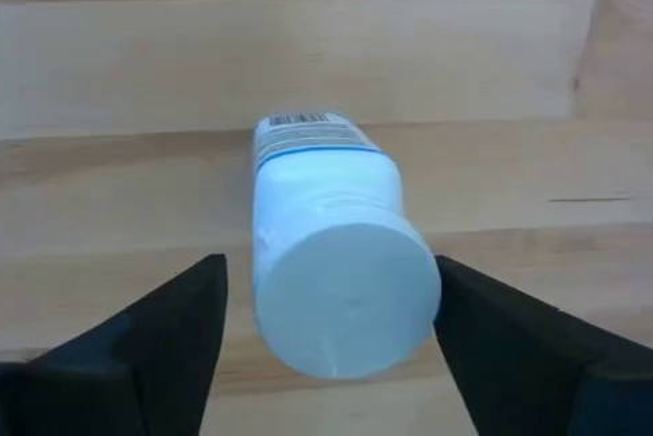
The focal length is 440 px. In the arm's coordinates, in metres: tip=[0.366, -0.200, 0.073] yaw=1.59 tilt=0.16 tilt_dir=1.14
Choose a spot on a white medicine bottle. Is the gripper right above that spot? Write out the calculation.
White medicine bottle: pixel (328, 242)
Going straight down, the gripper lands at: (328, 273)
Offset right in the picture ≈ -0.005 m
Offset up in the picture ≈ 0.021 m
Picture right, in the arm's axes = (cos(yaw), sin(yaw)) = (cos(1.59), sin(1.59)) = (-0.019, 1.000)
Picture up, in the arm's axes = (-sin(yaw), cos(yaw)) = (-1.000, -0.019)
Move = offset right · picture right + offset up · picture up = -0.005 · (-0.019, 1.000) + 0.021 · (-1.000, -0.019) = (-0.021, -0.005) m
Target = tip + move = (0.366, -0.200) + (-0.021, -0.005) = (0.345, -0.205) m
Distance to move = √((-0.021)² + (-0.005)²) = 0.022 m
Lined up (within 0.02 m)? 0.022 ≥ 0.02, so no
